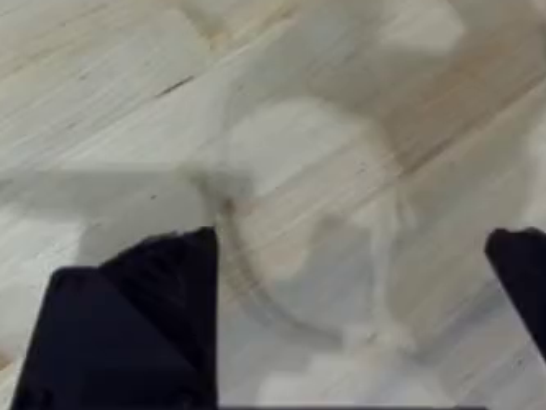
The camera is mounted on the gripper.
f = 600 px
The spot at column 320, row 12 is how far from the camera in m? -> ~0.419 metres
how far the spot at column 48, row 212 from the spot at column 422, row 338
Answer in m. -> ~0.261 metres
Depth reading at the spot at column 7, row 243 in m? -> ~0.345 metres
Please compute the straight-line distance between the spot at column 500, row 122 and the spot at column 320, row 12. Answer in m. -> ~0.155 metres
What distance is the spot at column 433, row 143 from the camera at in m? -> ~0.435 metres
